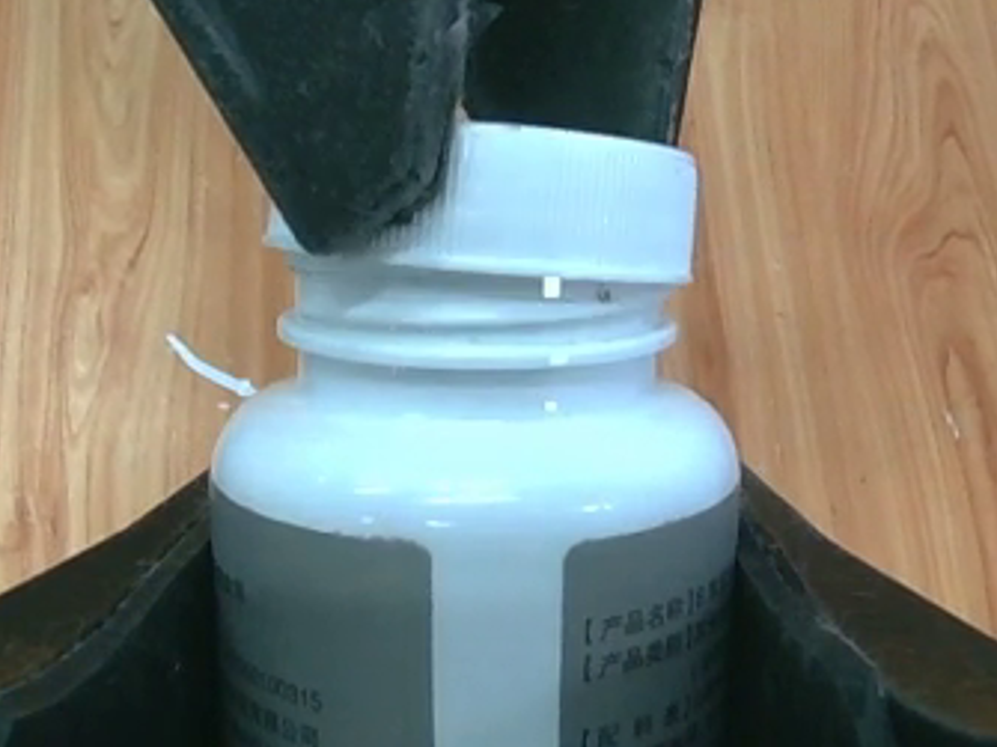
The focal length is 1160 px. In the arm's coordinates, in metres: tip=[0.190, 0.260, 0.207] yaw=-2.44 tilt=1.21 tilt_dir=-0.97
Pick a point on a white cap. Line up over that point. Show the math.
White cap: pixel (534, 197)
Going straight down, the gripper lands at: (485, 475)
Offset right in the image ≈ -0.011 m (measured parallel to the ground, though from here the point appears right of the landing spot)
Offset up in the image ≈ 0.010 m
Image right, in the arm's axes = (cos(yaw), sin(yaw)) = (cos(-2.44), sin(-2.44)) = (-0.764, -0.645)
Image up, in the arm's axes = (-sin(yaw), cos(yaw)) = (0.645, -0.764)
Move = offset right * image right + offset up * image up = -0.011 * (-0.764, -0.645) + 0.010 * (0.645, -0.764) = (0.015, -0.001) m
New position = tip + move = (0.190, 0.260) + (0.015, -0.001) = (0.205, 0.259) m
Distance to move = sqrt(0.015^2 + (-0.001)^2) = 0.015 m
Already lined up (within 0.02 m)? 0.015 < 0.02, so yes
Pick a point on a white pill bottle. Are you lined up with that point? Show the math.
White pill bottle: pixel (474, 516)
Going straight down, the gripper lands at: (485, 475)
Offset right in the image ≈ -0.014 m
Offset up in the image ≈ -0.015 m
Image right, in the arm's axes = (cos(yaw), sin(yaw)) = (cos(-2.44), sin(-2.44)) = (-0.764, -0.645)
Image up, in the arm's axes = (-sin(yaw), cos(yaw)) = (0.645, -0.764)
Move = offset right * image right + offset up * image up = -0.014 * (-0.764, -0.645) + (-0.015) * (0.645, -0.764) = (0.001, 0.020) m
New position = tip + move = (0.190, 0.260) + (0.001, 0.020) = (0.191, 0.280) m
Distance to move = sqrt(0.001^2 + 0.020^2) = 0.02002 m
Lined up (within 0.02 m)? 0.02002 >= 0.02, so no
